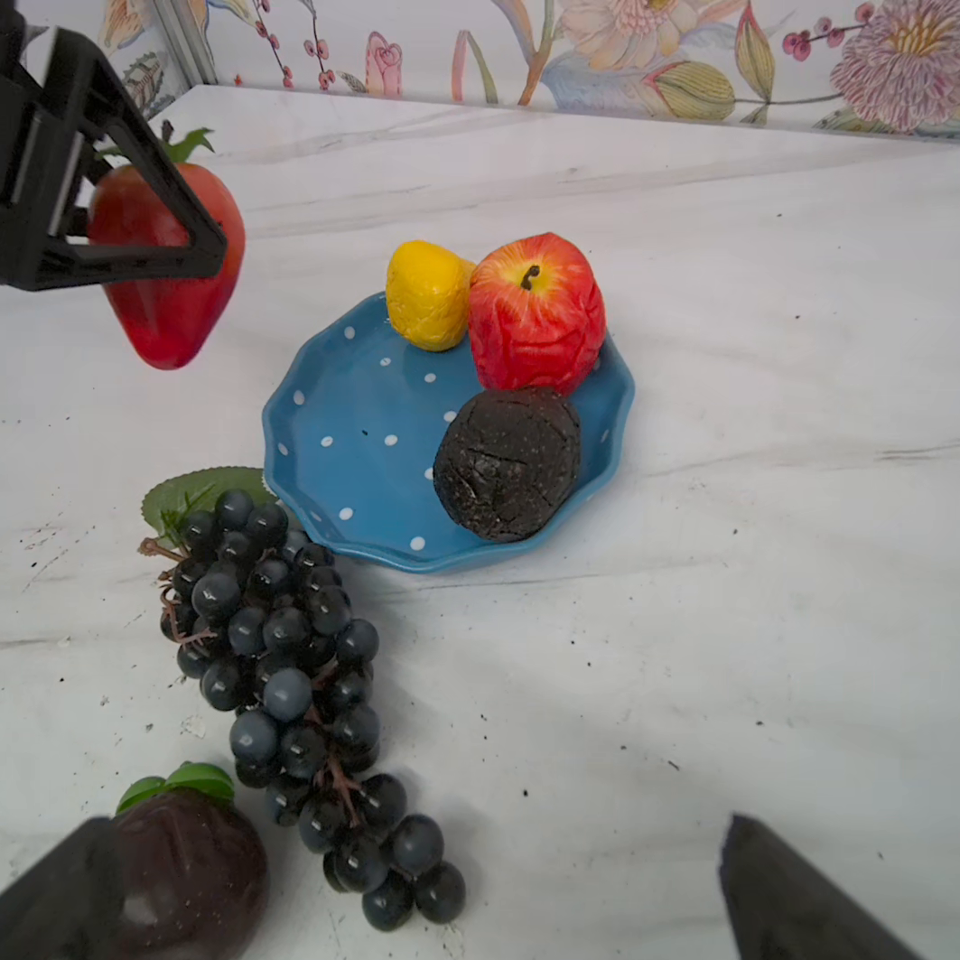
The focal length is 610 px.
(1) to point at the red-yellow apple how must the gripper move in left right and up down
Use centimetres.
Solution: 5.2 right, 3.8 up
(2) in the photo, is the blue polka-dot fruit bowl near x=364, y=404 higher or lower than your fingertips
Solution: higher
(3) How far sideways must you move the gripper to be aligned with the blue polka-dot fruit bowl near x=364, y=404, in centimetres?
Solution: 3.5 left
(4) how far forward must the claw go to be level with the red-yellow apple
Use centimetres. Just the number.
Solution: 22.3
